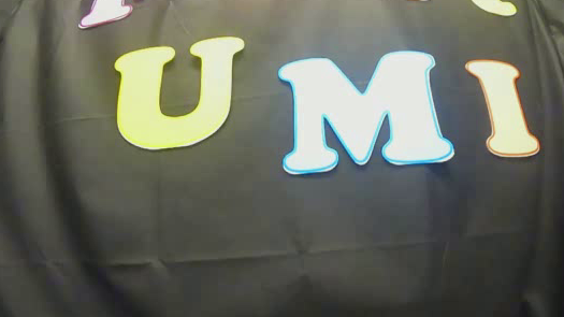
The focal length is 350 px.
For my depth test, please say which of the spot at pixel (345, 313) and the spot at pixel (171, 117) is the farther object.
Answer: the spot at pixel (171, 117)
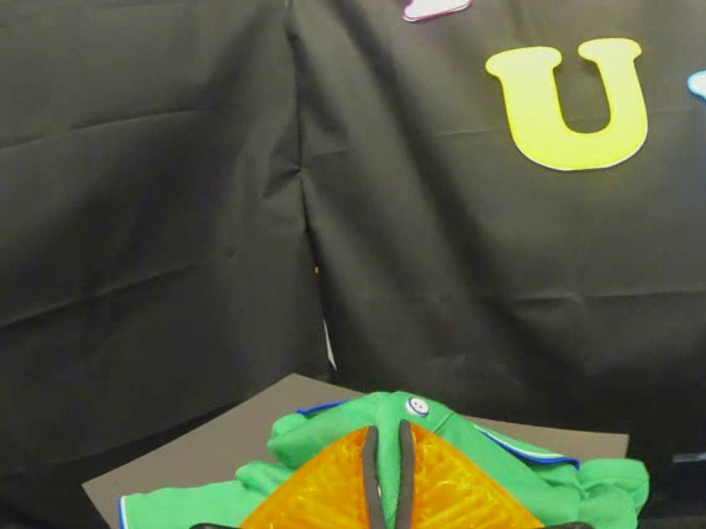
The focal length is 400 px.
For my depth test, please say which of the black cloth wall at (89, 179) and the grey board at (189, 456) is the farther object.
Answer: the black cloth wall
